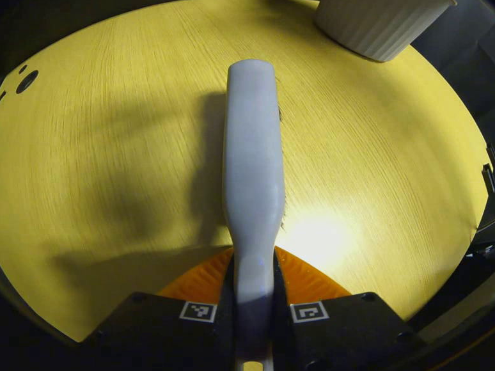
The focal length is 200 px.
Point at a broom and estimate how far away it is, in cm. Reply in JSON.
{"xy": [252, 151], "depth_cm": 11.5}
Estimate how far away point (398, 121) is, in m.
0.237
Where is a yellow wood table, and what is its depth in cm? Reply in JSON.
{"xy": [101, 138], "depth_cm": 15.5}
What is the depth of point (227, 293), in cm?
8.5
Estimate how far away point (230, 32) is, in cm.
23.9
